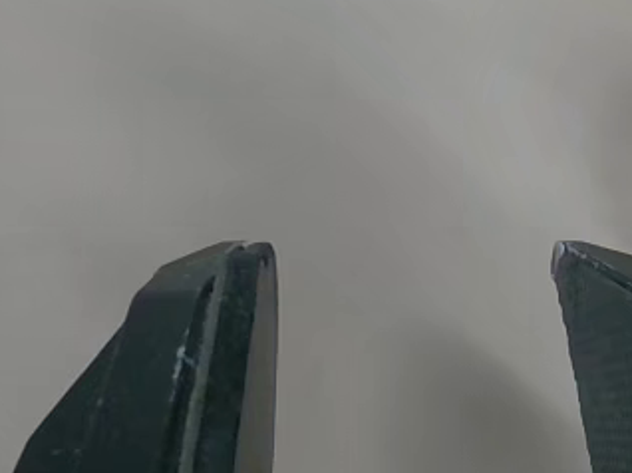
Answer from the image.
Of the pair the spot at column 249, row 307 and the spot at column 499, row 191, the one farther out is the spot at column 499, row 191.
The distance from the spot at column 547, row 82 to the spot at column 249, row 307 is 12.7 centimetres.
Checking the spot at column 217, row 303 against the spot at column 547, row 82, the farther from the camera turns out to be the spot at column 547, row 82.
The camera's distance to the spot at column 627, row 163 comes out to 16.7 centimetres.
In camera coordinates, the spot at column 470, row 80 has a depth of 17.8 centimetres.
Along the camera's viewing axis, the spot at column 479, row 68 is 18.1 centimetres out.
